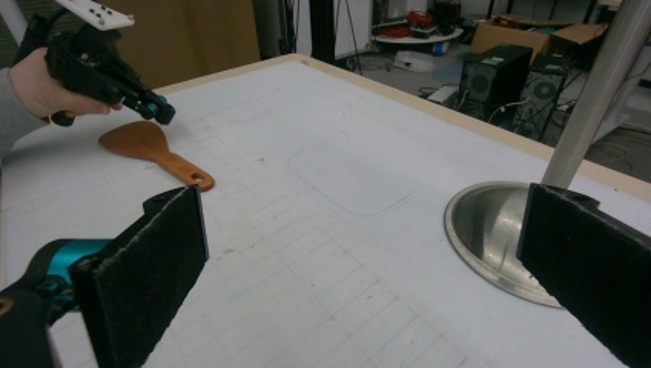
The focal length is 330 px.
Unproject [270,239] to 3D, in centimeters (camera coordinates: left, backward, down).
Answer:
(4.8, -29.9, 5.1)

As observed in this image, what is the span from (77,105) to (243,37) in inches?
71.07

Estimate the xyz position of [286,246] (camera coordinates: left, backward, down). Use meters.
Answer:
(0.034, -0.292, 0.055)

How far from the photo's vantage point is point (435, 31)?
289.4 centimetres

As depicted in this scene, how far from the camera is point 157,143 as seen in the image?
44.0cm

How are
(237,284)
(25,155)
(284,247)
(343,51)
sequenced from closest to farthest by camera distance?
(237,284)
(284,247)
(25,155)
(343,51)

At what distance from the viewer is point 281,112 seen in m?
0.512

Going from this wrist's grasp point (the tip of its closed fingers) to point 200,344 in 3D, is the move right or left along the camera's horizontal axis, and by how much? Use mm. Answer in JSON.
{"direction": "left", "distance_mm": 93}

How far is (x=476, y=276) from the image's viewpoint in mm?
259

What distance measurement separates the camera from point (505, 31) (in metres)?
2.321

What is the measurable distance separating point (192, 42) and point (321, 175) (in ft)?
6.069

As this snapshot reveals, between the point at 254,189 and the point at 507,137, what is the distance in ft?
1.076

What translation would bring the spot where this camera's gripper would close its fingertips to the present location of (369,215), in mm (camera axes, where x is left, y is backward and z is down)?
(-33, -207, 24)

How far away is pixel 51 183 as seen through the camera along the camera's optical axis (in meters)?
0.386

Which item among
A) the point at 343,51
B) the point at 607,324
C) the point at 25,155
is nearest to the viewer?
the point at 607,324

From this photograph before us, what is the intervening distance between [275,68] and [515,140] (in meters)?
0.465

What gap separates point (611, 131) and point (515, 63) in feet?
2.110

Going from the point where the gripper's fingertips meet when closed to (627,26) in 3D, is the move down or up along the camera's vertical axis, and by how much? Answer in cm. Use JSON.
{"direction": "up", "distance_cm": 9.4}

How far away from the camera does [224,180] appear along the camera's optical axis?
1.230 ft

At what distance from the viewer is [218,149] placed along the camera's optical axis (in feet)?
1.409

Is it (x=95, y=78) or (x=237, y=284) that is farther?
(x=95, y=78)

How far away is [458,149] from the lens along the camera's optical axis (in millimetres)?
408

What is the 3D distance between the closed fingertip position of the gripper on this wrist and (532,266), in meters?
0.054

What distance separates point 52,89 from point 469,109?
169.1cm

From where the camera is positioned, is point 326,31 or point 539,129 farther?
point 539,129

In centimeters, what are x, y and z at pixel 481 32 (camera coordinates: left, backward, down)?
(-116.5, -247.5, -112.4)
